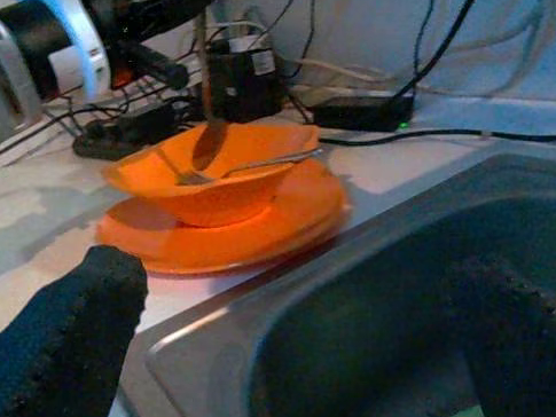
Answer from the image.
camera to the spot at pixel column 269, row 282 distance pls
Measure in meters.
0.324 m
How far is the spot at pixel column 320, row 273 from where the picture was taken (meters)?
0.329 m
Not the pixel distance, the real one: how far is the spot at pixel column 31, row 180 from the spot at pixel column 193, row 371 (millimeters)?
548 mm
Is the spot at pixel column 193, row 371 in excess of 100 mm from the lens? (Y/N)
Y
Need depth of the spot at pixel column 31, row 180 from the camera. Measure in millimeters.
679 mm
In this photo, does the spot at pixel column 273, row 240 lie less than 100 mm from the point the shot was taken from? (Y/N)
N
